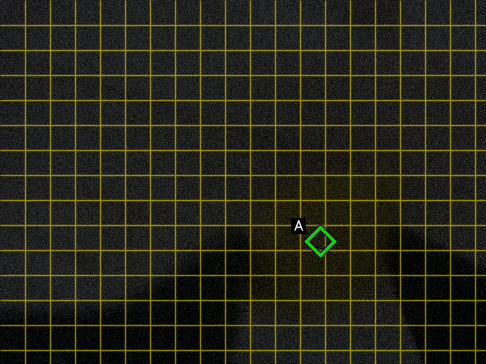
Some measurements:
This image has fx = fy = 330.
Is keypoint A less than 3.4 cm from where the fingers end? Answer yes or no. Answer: Yes.
